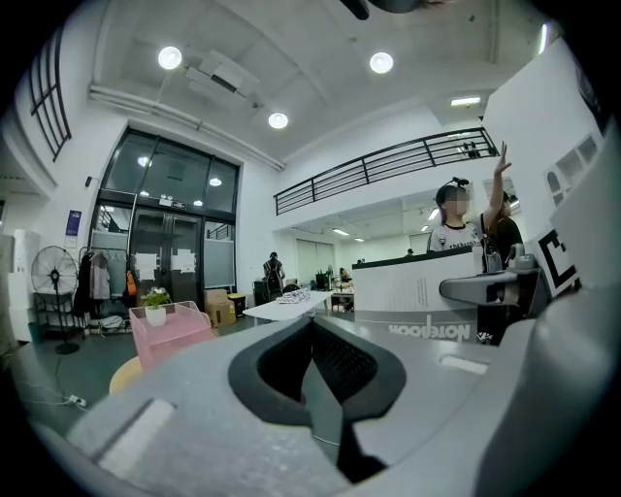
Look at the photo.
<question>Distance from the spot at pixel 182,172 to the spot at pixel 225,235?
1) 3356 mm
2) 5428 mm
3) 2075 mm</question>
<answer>3)</answer>
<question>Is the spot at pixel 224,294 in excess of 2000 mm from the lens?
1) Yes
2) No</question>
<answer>1)</answer>
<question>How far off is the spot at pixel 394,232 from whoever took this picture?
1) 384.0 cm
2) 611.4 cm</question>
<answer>2)</answer>
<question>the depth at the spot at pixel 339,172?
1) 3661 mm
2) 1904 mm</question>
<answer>1)</answer>
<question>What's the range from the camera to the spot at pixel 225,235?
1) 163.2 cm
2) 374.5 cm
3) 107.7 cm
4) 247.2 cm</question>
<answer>2)</answer>
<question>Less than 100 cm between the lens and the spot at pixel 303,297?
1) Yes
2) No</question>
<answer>2)</answer>
